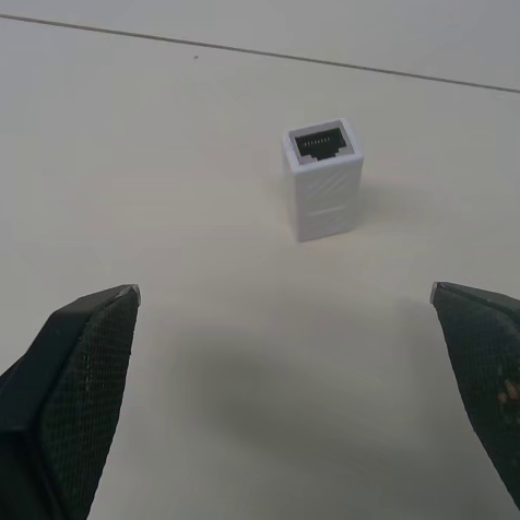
Q1. How wide do my fingers need to spread to hold the white coupler?
a. 34mm b. 21mm
A1. b.

